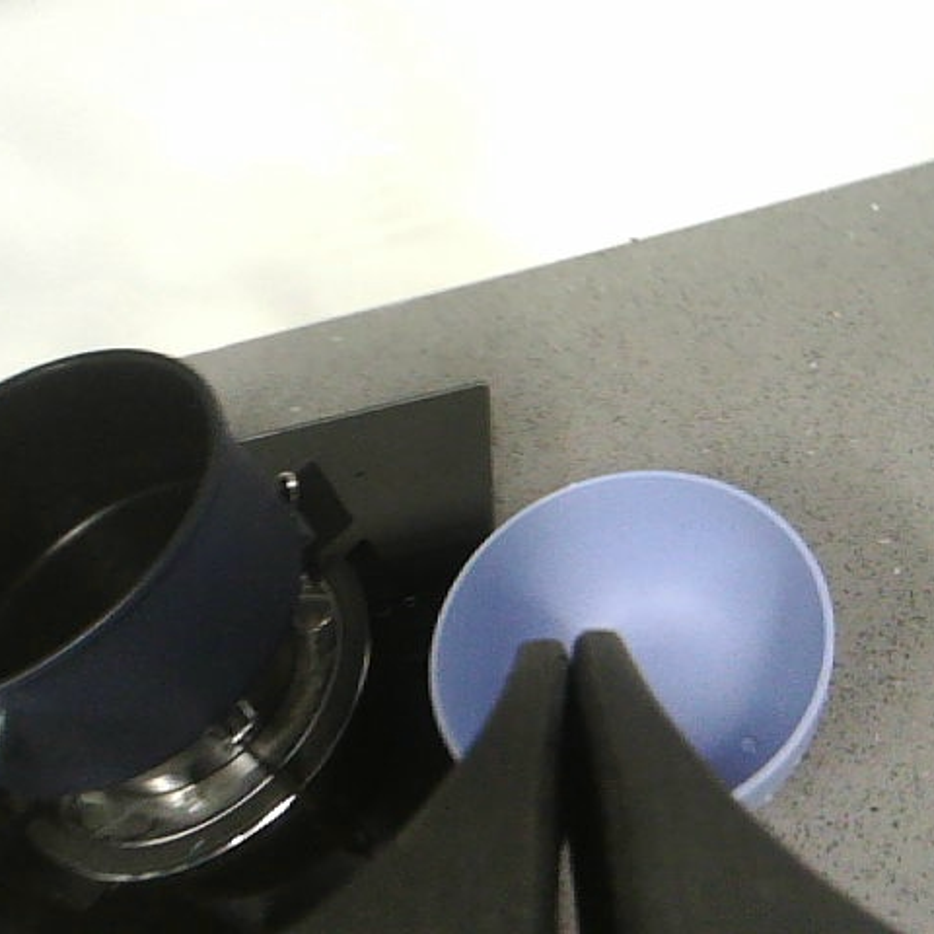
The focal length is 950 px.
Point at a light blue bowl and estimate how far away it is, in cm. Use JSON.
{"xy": [676, 563], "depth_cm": 42.9}
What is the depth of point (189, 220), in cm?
58.8
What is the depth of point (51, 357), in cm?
65.3
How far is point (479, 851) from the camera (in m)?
0.071
